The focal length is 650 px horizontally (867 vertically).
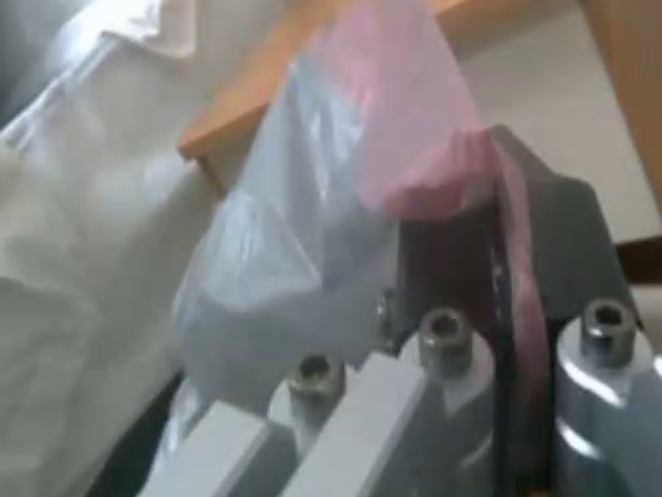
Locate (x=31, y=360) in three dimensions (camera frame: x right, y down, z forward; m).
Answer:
(-0.217, 0.060, 0.521)

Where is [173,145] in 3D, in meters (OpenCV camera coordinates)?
(-0.155, -0.080, 0.674)

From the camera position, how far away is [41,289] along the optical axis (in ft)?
1.66

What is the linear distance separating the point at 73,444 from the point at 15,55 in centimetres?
34.7

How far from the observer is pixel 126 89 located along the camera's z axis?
0.66 meters

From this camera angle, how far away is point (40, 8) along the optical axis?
0.72 m

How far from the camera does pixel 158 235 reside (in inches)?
25.54

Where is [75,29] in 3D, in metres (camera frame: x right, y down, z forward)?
(-0.259, -0.170, 0.691)

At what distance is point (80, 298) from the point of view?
0.54 m

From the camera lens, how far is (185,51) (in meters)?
0.68

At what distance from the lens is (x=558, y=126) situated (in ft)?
1.26

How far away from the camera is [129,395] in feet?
2.01

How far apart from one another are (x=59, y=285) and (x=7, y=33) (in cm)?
32.2

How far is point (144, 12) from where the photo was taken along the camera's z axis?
2.169 feet
